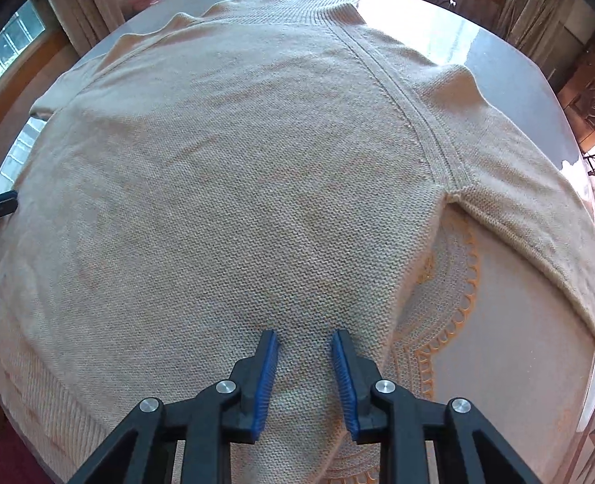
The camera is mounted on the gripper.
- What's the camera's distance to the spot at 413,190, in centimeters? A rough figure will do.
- 13 cm
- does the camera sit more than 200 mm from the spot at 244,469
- no
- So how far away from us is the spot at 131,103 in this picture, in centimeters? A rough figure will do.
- 18 cm
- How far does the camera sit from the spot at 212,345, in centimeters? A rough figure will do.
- 11 cm
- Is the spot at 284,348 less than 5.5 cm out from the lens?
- no
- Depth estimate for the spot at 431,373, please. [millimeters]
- 107 mm
